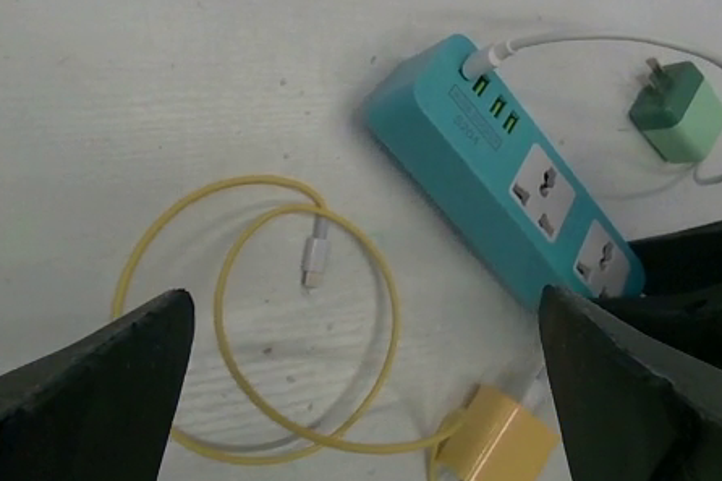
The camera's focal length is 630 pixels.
Which vertical edge of the picture, left or right, is nearest to the green plug?
right
Which side, right or left, should the arm veer to avoid clipping the green plug?
left
